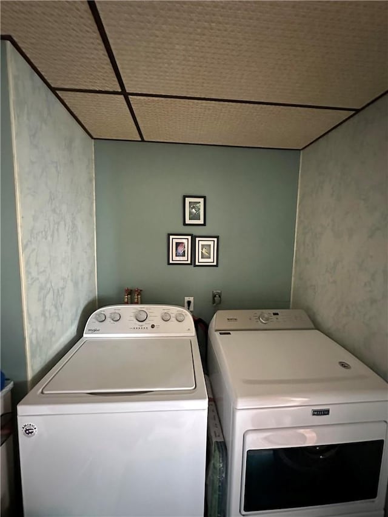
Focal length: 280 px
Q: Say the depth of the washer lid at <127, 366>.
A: 1027 mm
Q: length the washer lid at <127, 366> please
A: 550 mm
